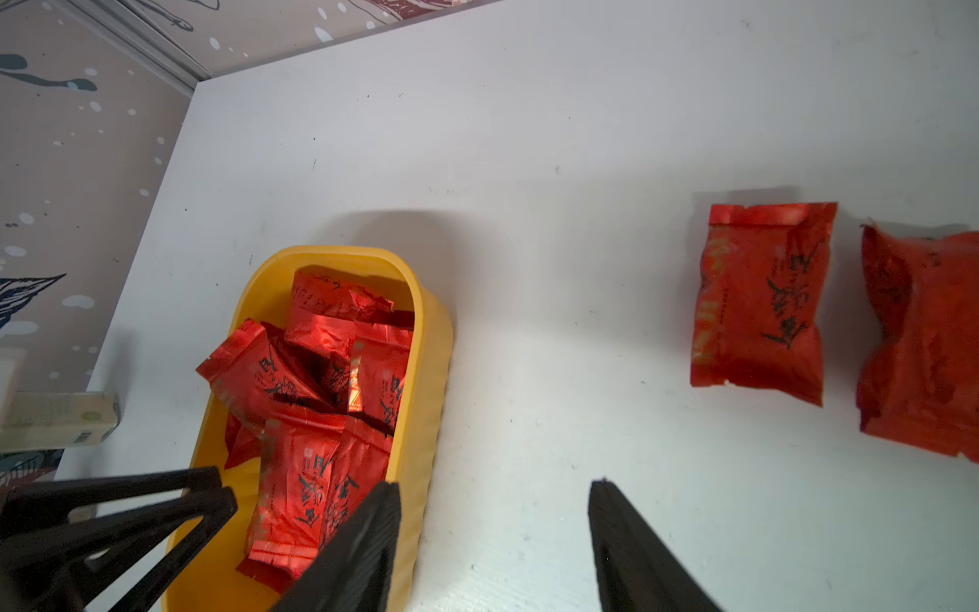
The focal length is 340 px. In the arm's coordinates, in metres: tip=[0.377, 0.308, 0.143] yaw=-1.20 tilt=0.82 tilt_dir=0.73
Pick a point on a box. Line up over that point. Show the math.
Box: pixel (430, 371)
Going straight down, the gripper lands at: (565, 453)
Offset right in the picture ≈ -0.073 m
Offset up in the picture ≈ 0.044 m
Picture right, in the arm's axes = (cos(yaw), sin(yaw)) = (cos(-1.20), sin(-1.20)) = (0.362, -0.932)
Picture up, in the arm's axes = (-sin(yaw), cos(yaw)) = (0.932, 0.362)
Move = offset right × picture right + offset up × picture up = -0.073 × (0.362, -0.932) + 0.044 × (0.932, 0.362) = (0.015, 0.084) m
Goal = tip + move = (0.377, 0.308) + (0.015, 0.084) = (0.392, 0.392) m
Distance to move = √(0.015² + 0.084²) = 0.085 m
Lined up already (within 0.02 m)? 0.085 ≥ 0.02, so no
